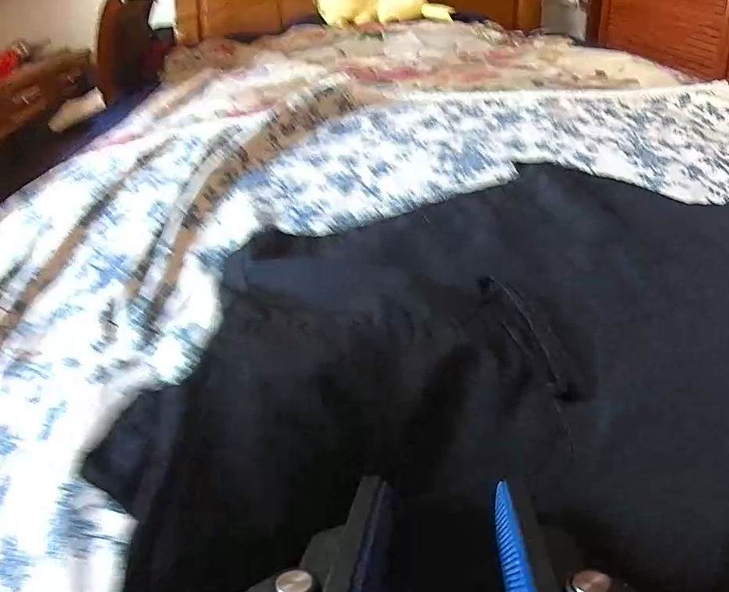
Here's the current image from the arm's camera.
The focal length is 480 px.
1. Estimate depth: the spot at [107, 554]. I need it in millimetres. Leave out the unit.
138
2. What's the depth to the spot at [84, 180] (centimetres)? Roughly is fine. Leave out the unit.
60
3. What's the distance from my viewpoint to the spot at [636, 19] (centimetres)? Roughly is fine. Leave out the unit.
123
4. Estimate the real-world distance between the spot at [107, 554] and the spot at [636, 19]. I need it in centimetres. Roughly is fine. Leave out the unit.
180
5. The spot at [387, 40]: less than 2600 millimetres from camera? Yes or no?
yes
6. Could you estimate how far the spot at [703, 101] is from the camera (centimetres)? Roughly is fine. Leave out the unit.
67
